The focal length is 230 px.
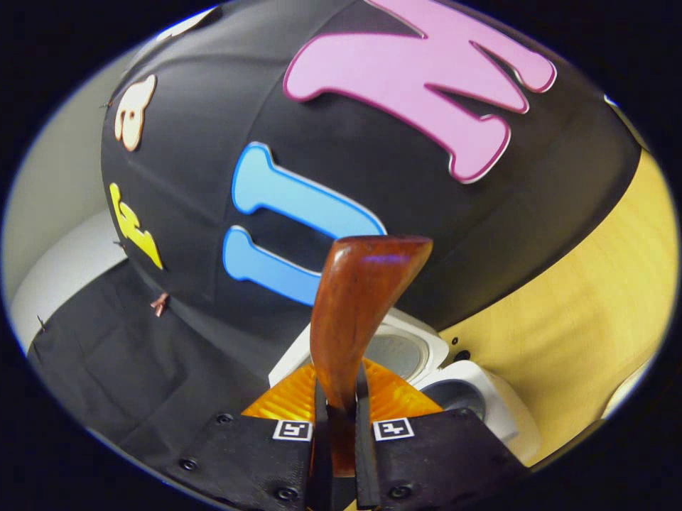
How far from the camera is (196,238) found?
41.5cm

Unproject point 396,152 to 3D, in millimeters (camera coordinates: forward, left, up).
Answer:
(254, -71, 148)

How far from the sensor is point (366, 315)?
0.238 feet

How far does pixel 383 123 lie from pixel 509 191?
0.683 feet

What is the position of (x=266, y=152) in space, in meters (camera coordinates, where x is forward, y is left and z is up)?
(0.278, 0.104, 0.166)

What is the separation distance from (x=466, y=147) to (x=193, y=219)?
487 millimetres

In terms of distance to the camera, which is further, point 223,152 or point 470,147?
point 223,152

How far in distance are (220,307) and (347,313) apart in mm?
625

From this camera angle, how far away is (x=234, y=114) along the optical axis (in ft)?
0.80

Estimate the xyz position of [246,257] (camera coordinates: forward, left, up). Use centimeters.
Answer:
(41.6, 18.3, -0.5)

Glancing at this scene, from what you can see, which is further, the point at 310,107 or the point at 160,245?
the point at 160,245

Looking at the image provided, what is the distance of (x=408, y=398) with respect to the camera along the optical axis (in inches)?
3.29

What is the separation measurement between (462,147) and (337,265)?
0.27 m

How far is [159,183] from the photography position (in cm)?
33.7

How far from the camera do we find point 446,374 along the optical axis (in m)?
0.29

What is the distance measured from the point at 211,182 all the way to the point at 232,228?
0.10m

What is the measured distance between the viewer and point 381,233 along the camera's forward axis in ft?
1.10

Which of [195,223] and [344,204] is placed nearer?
[344,204]

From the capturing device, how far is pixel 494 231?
1.002 feet

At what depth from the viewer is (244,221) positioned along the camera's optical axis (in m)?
0.36

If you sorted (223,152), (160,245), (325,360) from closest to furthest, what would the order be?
1. (325,360)
2. (223,152)
3. (160,245)

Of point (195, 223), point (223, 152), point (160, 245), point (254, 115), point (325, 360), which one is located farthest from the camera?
point (160, 245)

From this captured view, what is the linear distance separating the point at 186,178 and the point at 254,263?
23.4 cm
